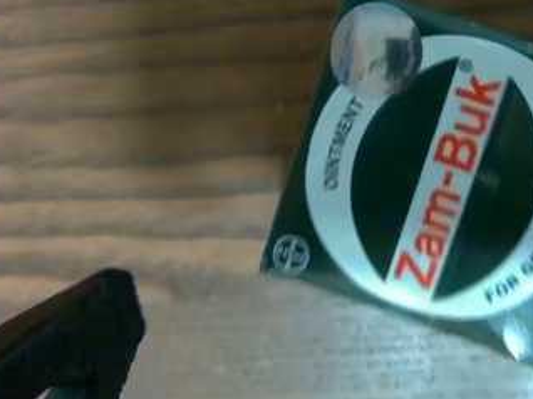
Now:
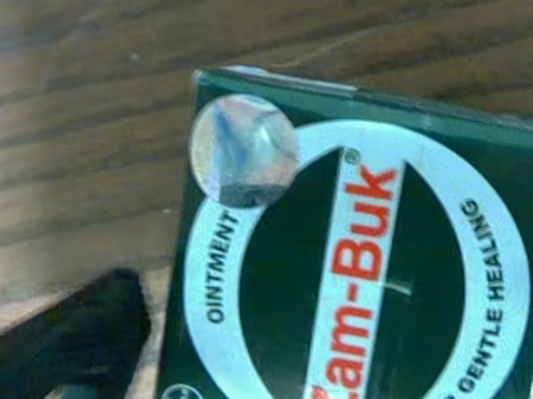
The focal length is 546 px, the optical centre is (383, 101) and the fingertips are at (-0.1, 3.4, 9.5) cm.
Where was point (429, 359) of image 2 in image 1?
[501, 242]
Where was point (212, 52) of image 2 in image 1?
out of view
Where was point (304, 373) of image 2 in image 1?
[396, 239]
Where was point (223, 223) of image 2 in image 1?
[350, 107]
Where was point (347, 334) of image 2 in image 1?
[437, 212]
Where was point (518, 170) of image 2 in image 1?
out of view
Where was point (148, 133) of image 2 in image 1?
[274, 38]
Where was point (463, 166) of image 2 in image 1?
out of view
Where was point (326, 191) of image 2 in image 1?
[439, 92]
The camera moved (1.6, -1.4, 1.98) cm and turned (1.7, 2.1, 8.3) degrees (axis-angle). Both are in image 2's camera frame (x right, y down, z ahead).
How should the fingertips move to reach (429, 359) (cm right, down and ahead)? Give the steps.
In image 1: (501, 242)
Lens distortion: small
Corrected for the turn = (501, 242) rotated by (-1.7, -2.1, -8.3) degrees = (501, 241)
Parallax in y = 241 - 359 = -118 px
Pixels from centre = 241 - 101 = 140 px
Depth = (focal length * move down - pixels from centre * move ahead) / parallax = (546 * (-1.4) - 140 * 1.98) / (-118) = (-764.4 - 277.2) / (-118) = -1041.6 / (-118) = 8.8 cm
Right of the camera = (x - centre x) * depth / focal length = (429 - 383) * 8.8 / 546 = 0.7 cm
Down from the camera = (y - centre y) * depth / focal length = (359 - 101) * 8.8 / 546 = 4.2 cm
Offset = (right, down, depth) - fingertips = (0.7, 4.2, 8.8) - (-0.1, 3.4, 9.5) = (0.8, 0.8, -0.7) cm
Between the fingers? yes
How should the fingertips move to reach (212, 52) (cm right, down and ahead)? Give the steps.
In image 1: out of view, so can't triangulate
Estimated depth: about 11.3 cm
Right of the camera = (x - centre x) * depth / focal length = (212 - 383) * 11.3 / 546 = -3.5 cm
Down from the camera = (y - centre y) * depth / focal length = (52 - 101) * 11.3 / 546 = -1.0 cm
Offset = (right, down, depth) - fingertips = (-3.5, -1.0, 11.3) - (-0.1, 3.4, 9.5) = (-3.4, -4.4, 1.8) cm
Between the fingers? no
